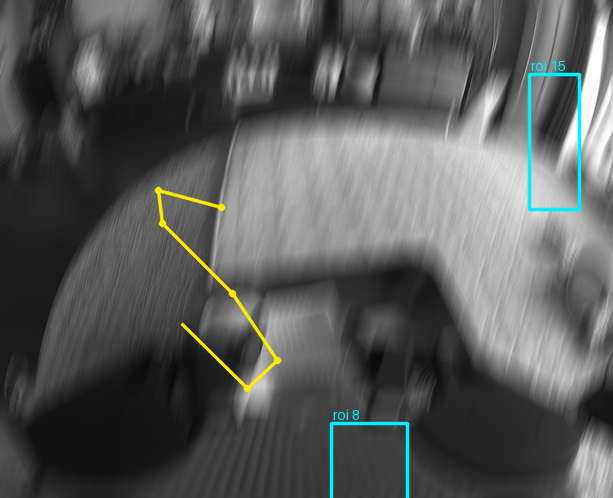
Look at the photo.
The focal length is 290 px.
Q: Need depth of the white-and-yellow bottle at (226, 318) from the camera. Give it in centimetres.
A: 18.1 centimetres.
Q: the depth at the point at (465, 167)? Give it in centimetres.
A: 38.8 centimetres.
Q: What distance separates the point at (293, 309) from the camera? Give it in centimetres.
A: 15.4 centimetres.
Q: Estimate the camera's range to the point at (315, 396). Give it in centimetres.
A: 19.8 centimetres.
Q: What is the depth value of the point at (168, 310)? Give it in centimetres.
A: 24.7 centimetres.
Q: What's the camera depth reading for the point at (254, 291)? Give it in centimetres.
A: 20.5 centimetres.
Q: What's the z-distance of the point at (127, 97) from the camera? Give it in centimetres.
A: 129.6 centimetres.
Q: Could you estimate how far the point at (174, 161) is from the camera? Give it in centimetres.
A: 125.6 centimetres.
